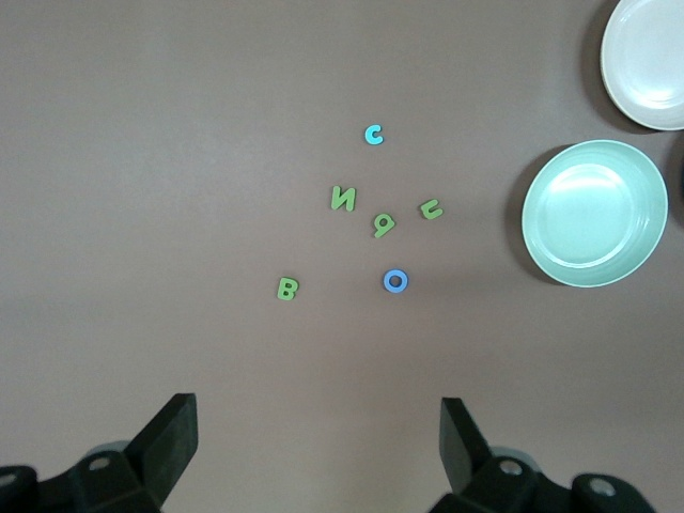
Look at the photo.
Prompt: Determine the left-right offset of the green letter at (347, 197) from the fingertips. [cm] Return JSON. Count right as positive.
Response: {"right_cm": 1.3}

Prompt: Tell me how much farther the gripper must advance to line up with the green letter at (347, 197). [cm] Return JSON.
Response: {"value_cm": 41.3}

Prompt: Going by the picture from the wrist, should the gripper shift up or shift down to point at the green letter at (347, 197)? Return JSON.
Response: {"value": "up"}

